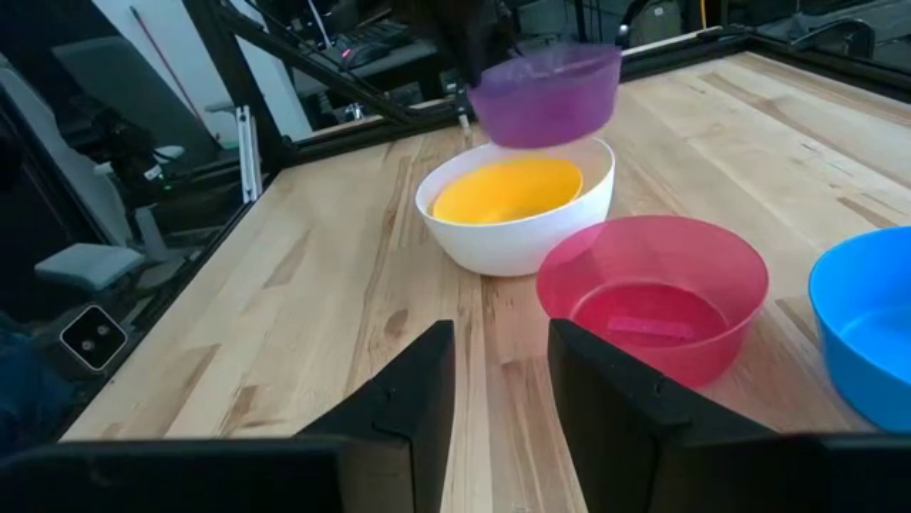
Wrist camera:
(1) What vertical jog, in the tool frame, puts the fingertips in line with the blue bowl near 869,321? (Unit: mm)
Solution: For the arm to point straight at the blue bowl near 869,321, its up/down shift in the gripper's own frame is 60 millimeters down.
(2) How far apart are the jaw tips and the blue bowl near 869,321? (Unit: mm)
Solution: About 241 millimeters from the blue bowl near 869,321.
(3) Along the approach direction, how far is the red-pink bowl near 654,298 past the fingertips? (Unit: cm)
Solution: That'd be 17.0 centimeters.
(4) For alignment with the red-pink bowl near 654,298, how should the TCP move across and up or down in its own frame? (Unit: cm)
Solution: Move 11.0 centimeters to the right and 7.1 centimeters down.
